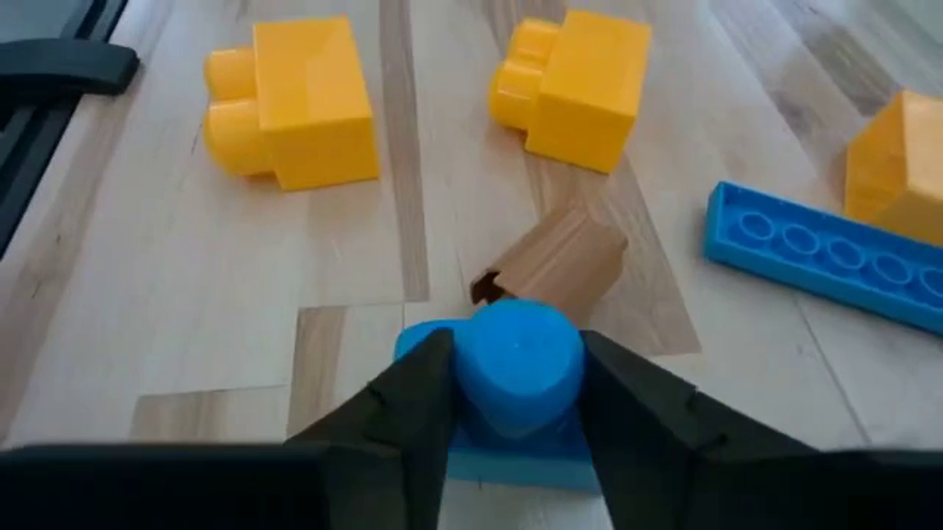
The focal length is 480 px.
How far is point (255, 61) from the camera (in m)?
0.18
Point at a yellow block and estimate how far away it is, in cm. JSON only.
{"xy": [289, 115], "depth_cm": 16.1}
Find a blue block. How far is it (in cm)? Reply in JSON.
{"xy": [774, 237], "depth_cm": 17.7}
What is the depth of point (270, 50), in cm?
17.8
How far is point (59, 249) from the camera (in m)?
0.16
